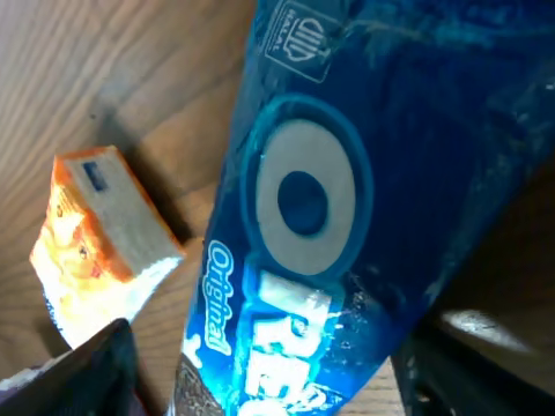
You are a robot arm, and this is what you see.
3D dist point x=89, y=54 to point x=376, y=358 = 5 inches
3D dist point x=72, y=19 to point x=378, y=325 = 6 inches
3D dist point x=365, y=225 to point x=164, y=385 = 6 inches
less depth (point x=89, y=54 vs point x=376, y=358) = point x=376, y=358
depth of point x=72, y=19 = 5 inches
